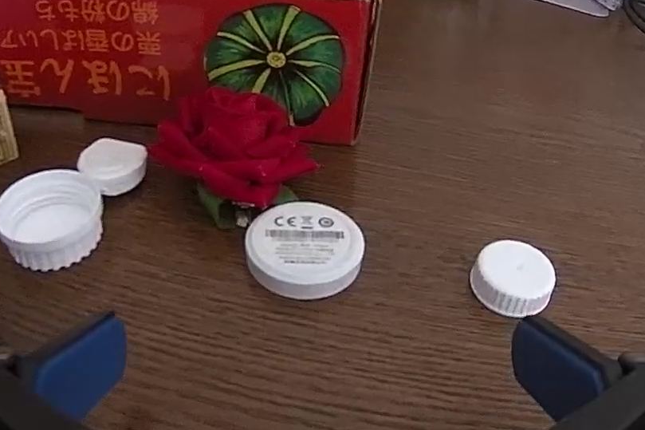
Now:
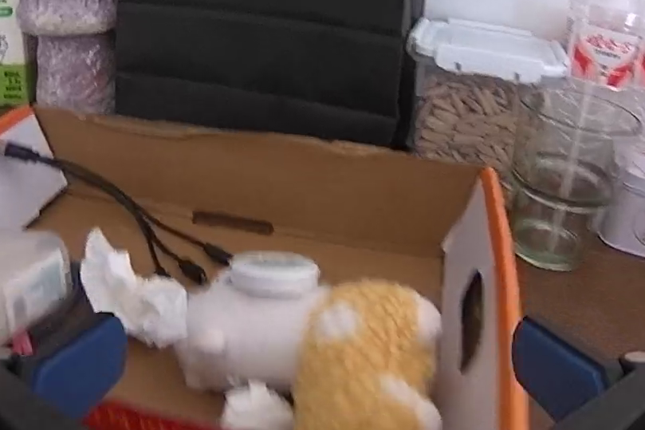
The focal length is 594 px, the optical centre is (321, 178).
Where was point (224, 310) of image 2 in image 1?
out of view
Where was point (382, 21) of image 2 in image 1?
out of view
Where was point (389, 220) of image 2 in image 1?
out of view
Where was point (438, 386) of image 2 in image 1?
hidden
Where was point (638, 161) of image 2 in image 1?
out of view
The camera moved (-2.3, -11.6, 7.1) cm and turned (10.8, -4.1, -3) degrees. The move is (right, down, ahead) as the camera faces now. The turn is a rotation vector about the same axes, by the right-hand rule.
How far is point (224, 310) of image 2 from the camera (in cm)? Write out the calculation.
Match in image 1: out of view, so can't triangulate
Depth ≈ 25.5 cm
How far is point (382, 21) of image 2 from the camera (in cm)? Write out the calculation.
Match in image 1: out of view, so can't triangulate
Depth ≈ 42.5 cm
